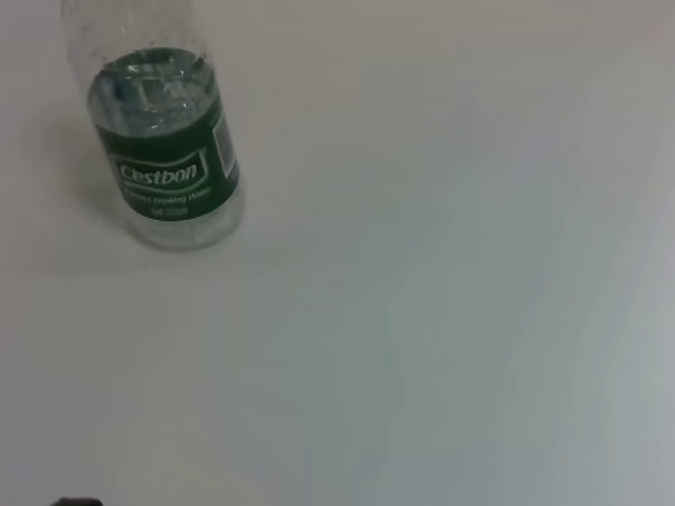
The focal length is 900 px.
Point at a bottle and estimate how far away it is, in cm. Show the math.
Position in the image: (161, 134)
Endpoints: (96, 132), (219, 92)
Apparent span = √((219 − 96)² + (132 − 92)²) = 129 px
Actual span ≈ 5.4 cm
Depth = focal length × actual span / apparent span = 900 × 5.4 / 129 = 37.7 cm
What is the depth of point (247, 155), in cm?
48.1
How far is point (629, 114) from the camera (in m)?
0.54
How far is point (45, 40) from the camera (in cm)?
51.8
